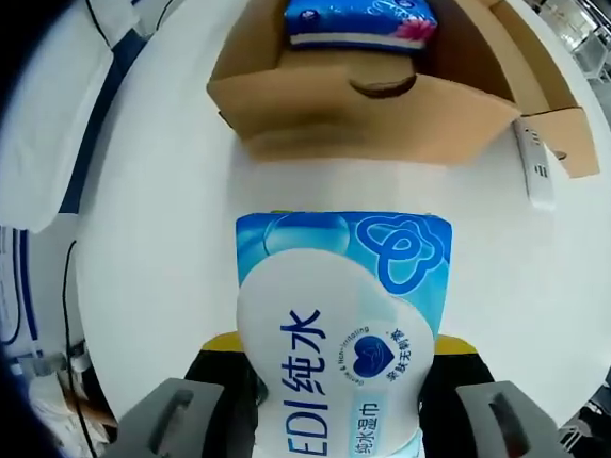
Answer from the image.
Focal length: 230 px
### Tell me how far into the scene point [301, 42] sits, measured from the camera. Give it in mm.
163 millimeters.

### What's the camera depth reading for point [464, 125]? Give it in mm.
92 millimeters.

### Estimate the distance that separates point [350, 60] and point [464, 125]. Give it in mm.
140 millimeters.

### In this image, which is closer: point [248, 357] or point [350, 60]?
Point [248, 357].

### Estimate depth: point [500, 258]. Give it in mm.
139 millimeters.

